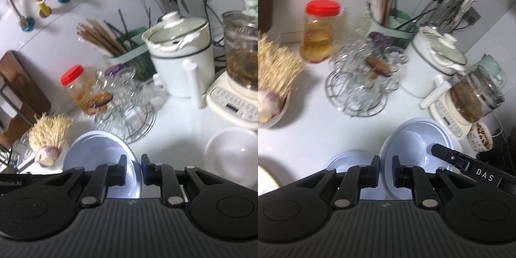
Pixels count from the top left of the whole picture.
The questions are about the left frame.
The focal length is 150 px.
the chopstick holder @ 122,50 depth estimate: 15.9 in
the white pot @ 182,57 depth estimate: 10.6 in
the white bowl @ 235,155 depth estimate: 8.8 in
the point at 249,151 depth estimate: 7.8 in
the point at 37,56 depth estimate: 15.8 in
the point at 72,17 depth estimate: 13.9 in
